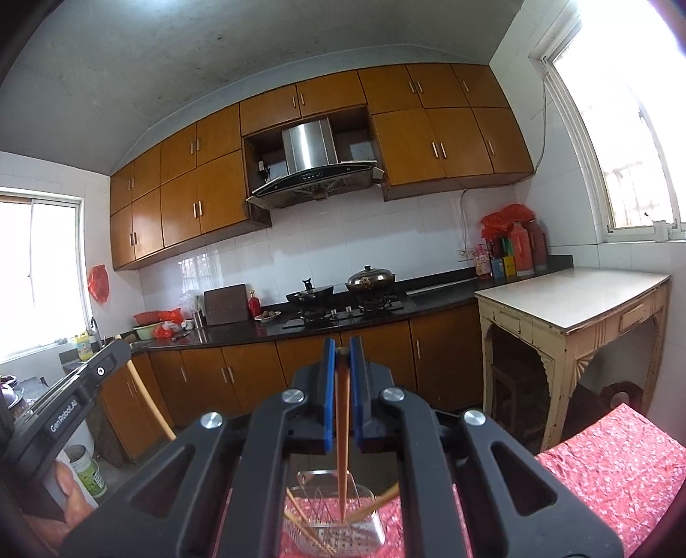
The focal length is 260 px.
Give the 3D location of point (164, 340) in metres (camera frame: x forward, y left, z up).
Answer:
(1.658, 1.368, -0.464)

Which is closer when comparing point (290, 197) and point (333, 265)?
point (290, 197)

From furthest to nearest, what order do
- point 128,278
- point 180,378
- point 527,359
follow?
point 128,278
point 180,378
point 527,359

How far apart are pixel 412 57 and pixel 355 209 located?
128.5cm

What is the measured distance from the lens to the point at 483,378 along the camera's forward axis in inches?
50.96

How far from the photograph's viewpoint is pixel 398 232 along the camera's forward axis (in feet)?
5.960

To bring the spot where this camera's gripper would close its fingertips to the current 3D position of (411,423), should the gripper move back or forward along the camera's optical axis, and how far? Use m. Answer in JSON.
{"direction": "back", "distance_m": 0.062}

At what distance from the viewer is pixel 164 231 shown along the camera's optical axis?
162.9cm

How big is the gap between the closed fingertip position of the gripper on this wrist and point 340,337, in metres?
1.245

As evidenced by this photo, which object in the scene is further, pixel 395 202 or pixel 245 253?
pixel 245 253

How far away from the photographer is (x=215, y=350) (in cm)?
142.7

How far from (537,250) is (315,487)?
5.855 feet

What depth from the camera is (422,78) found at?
53.62 inches

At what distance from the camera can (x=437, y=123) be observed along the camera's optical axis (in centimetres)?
138.7

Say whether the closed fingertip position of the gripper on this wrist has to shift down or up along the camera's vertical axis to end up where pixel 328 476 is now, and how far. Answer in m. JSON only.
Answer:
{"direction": "down", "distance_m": 0.235}

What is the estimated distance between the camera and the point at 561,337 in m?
0.516

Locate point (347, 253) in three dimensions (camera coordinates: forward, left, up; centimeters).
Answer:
(186.1, -3.8, 18.9)

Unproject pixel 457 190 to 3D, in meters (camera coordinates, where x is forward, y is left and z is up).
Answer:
(1.745, -0.857, 0.662)

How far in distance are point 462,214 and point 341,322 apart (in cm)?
120.0

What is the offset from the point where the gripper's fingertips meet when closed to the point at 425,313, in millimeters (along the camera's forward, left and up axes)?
(1166, -423, -134)

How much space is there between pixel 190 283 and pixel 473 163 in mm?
2358

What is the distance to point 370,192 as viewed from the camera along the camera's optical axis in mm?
1818

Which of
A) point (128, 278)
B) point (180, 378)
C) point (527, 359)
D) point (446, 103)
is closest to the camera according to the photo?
point (527, 359)

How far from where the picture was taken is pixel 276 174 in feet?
6.115

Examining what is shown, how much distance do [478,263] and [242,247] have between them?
1.766 meters

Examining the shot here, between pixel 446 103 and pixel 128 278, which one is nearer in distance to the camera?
pixel 446 103

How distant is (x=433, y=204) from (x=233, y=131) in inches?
59.99
